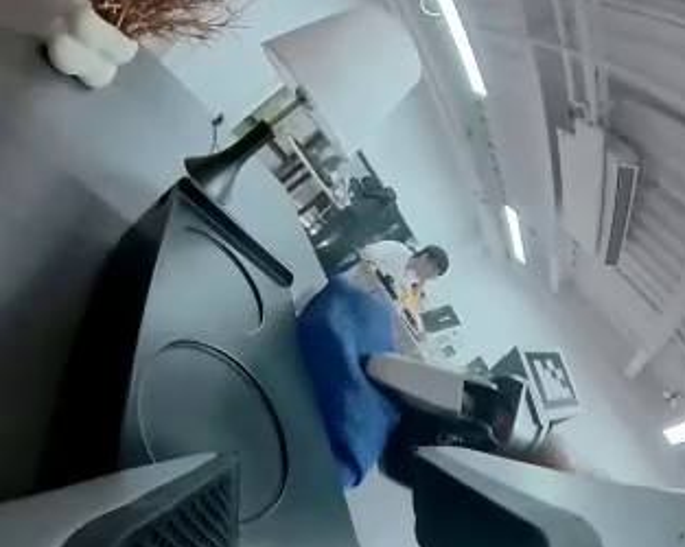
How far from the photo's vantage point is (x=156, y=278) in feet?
0.47

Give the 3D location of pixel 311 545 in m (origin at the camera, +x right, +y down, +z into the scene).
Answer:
(-0.013, 0.131, 0.131)

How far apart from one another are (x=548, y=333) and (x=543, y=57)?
3.32 m

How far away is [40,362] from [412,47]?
52.0 cm

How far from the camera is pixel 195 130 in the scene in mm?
608

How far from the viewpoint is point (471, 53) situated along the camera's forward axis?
2.28 metres

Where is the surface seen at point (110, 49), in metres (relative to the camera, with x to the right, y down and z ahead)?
(-0.267, -0.267, 0.292)

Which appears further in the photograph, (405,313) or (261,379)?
(405,313)

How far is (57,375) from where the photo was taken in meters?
0.14

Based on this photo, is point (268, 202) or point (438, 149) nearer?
point (268, 202)

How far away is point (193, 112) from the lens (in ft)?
2.21

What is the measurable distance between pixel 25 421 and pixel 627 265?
4166 millimetres

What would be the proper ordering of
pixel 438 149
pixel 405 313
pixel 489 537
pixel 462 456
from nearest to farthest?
pixel 489 537 < pixel 462 456 < pixel 405 313 < pixel 438 149

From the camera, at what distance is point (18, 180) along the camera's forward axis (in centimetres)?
17.1

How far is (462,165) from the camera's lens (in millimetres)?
4022

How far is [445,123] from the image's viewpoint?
11.611ft

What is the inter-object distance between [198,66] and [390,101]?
3.33 metres

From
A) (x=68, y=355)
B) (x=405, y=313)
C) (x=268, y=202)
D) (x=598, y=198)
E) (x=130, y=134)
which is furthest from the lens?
(x=598, y=198)

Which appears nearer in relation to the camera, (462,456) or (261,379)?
(462,456)

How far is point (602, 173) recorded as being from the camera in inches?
86.56

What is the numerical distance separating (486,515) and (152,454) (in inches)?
4.47

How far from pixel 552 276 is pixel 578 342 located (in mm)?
934

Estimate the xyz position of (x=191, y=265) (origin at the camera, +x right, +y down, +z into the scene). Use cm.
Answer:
(-8.3, -0.4, 17.0)
